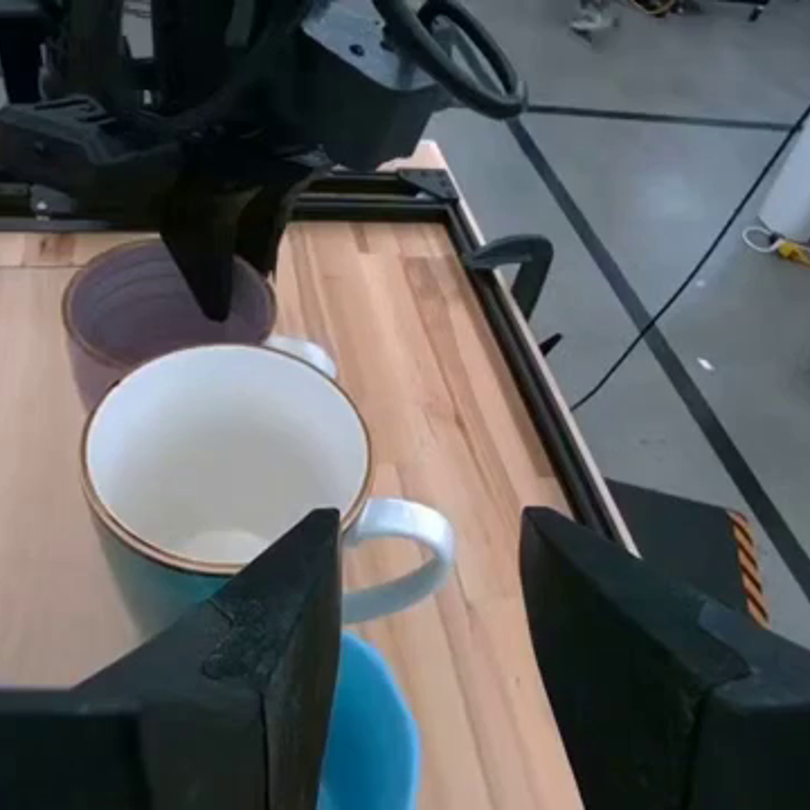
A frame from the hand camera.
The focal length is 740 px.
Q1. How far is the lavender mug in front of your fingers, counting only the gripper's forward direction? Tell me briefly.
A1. About 214 mm, forward only.

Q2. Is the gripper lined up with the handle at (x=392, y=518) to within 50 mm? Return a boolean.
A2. False

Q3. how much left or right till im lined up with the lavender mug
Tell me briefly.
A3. From here, 113 mm to the left.

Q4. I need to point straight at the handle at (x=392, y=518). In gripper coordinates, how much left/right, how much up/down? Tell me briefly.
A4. Go 3 mm to the left and 69 mm down.

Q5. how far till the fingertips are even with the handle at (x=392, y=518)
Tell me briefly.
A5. 129 mm.

